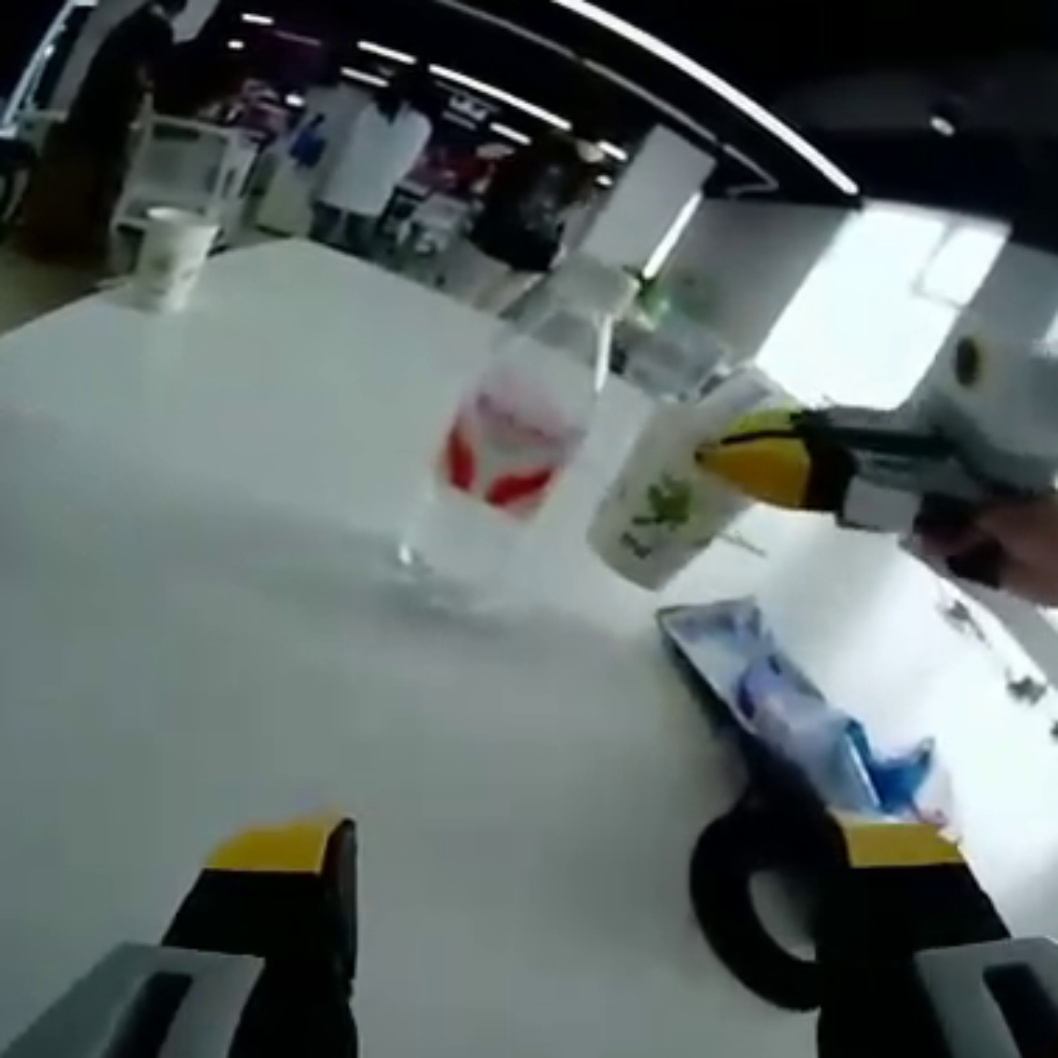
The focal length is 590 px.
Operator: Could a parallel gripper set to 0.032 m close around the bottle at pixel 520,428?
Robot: No.
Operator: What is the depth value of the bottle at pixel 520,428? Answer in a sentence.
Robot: It's about 0.237 m away.
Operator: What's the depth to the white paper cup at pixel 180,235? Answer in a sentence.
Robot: The white paper cup at pixel 180,235 sits about 0.350 m away.
